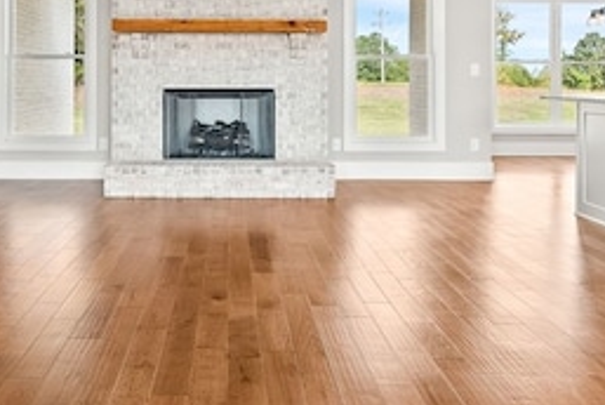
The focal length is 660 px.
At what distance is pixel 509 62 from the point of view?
10.1 metres

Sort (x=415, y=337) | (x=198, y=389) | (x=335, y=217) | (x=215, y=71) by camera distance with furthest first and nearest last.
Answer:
(x=215, y=71), (x=335, y=217), (x=415, y=337), (x=198, y=389)

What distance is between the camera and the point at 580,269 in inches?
153

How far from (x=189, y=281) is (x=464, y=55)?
4771 millimetres

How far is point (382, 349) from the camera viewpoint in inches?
104

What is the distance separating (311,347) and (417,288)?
38.2 inches

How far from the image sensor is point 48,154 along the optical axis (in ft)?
21.6

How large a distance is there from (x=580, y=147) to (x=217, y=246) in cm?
298

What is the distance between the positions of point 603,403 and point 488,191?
14.5 ft

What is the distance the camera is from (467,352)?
267 cm

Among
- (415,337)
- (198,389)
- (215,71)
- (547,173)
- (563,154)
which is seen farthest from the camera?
(563,154)

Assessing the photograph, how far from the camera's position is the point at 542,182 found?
7353 millimetres

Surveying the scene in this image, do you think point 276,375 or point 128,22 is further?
point 128,22

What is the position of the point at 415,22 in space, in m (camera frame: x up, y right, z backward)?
(1.96, 1.19, -7.10)

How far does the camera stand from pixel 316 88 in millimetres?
6352

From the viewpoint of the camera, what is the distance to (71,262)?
362 centimetres

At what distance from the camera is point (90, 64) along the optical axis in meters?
6.46

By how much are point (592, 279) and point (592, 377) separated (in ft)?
4.34

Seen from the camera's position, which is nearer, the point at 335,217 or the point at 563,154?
the point at 335,217

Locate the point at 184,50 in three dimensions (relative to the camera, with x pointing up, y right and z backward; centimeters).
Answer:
(147, -115, -615)

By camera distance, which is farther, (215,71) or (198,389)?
(215,71)

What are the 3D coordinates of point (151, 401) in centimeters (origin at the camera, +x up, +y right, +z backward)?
(-60, -48, -212)

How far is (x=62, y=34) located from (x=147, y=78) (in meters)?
1.22
